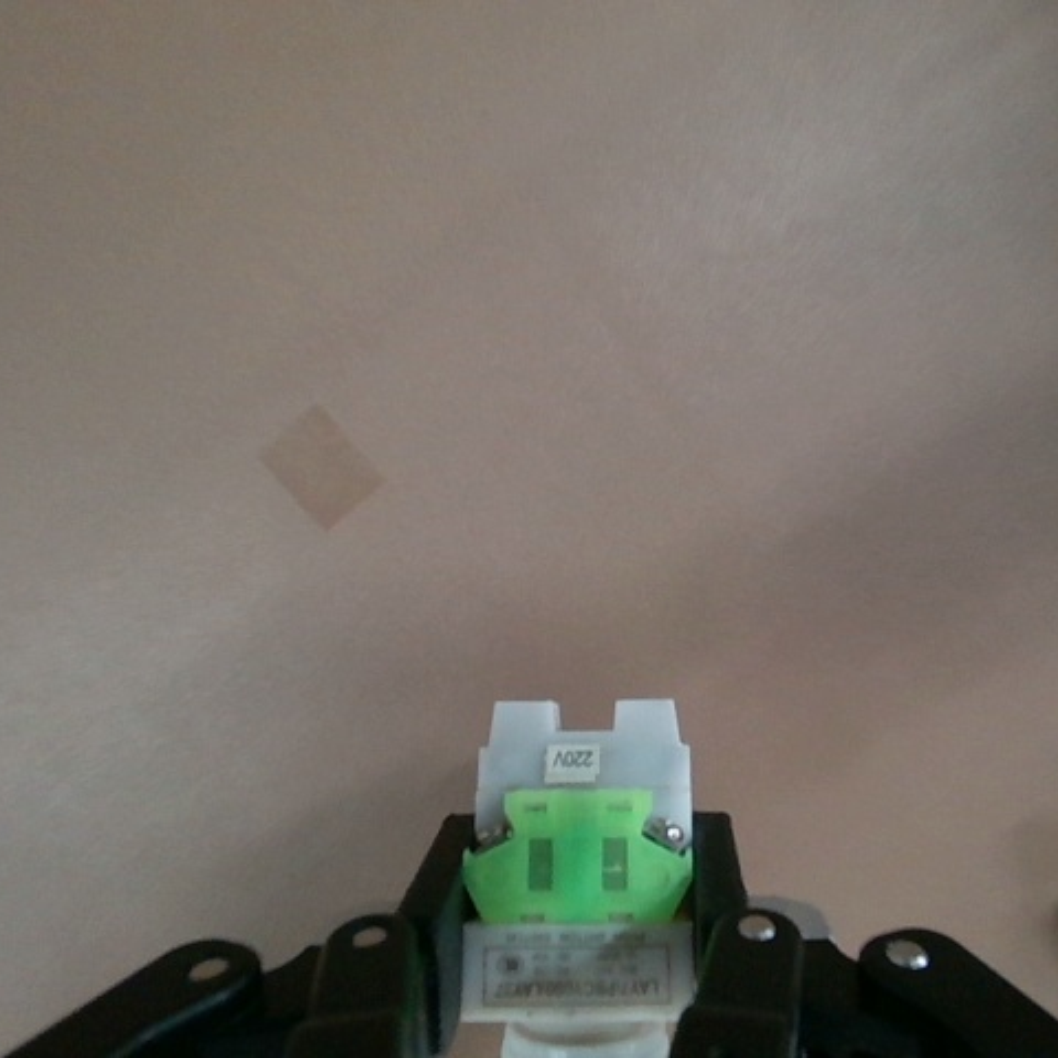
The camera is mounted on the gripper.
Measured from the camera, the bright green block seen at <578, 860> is 14 centimeters away.
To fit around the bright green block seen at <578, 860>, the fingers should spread 2 centimeters.
